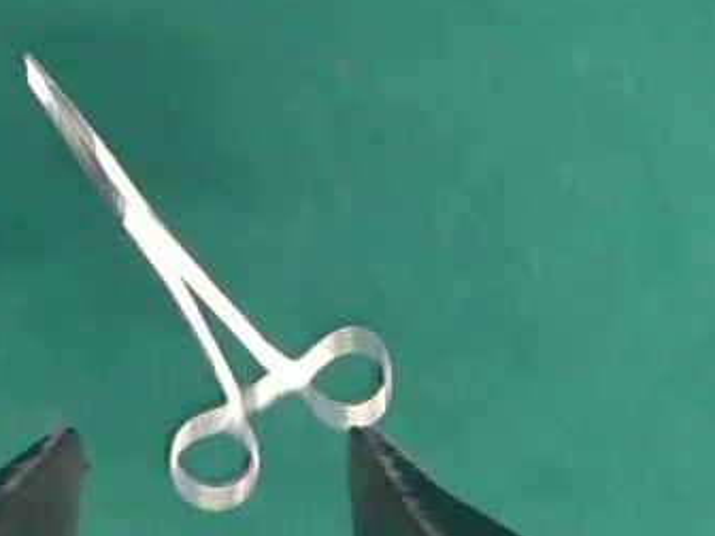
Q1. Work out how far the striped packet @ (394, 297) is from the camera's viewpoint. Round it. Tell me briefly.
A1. I don't see any striped packet in this image.

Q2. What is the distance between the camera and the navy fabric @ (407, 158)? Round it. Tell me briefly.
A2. I can't find the navy fabric in this picture.

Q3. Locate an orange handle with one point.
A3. This image doesn't seem to have an orange handle in it.

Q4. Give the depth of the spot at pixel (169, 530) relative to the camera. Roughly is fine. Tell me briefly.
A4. It's roughly 226 millimetres from the lens.

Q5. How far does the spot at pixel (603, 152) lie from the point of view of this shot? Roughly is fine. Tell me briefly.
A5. About 221 millimetres from the camera.

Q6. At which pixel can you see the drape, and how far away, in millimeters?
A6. (590, 107), 214 millimetres

